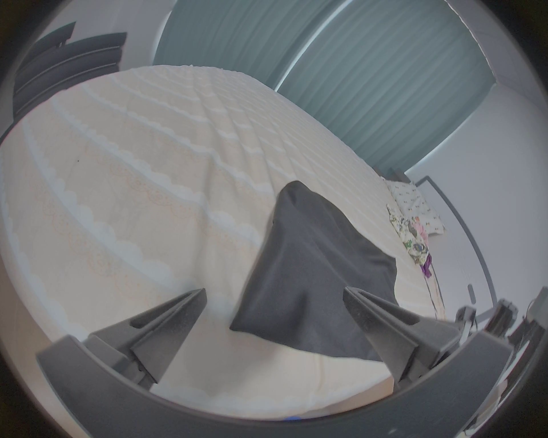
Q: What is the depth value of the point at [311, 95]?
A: approximately 1141 mm
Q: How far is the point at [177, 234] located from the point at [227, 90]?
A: approximately 524 mm
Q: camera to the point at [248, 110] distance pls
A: approximately 355 mm
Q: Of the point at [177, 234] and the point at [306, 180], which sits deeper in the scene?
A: the point at [306, 180]
